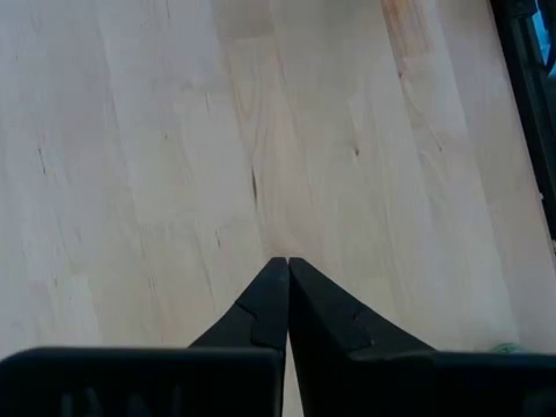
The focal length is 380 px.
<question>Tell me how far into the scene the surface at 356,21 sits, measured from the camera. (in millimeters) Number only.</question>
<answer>326</answer>
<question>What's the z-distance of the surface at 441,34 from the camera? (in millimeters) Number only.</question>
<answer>332</answer>
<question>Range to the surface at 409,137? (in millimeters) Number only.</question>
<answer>320</answer>
